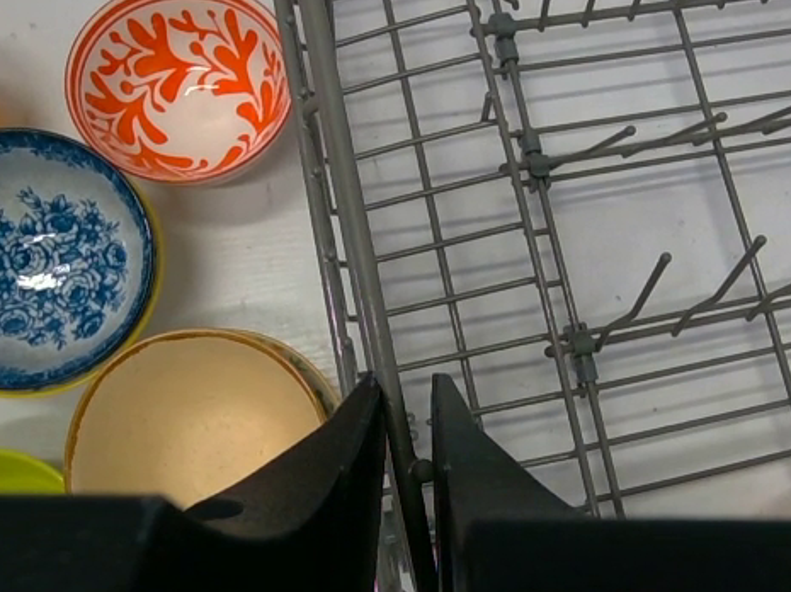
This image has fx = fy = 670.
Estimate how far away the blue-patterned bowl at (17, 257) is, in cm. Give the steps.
Physical span ~ 12.1 cm
Edges: (27, 130), (27, 392)
Span in the image = 392 - 130 = 262 px
Distance from the camera = focal length * physical span / span in the image = 670 * 12.1 / 262 = 30.9 cm
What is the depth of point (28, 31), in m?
0.394
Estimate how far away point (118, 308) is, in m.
0.336
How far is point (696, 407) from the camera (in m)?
0.376
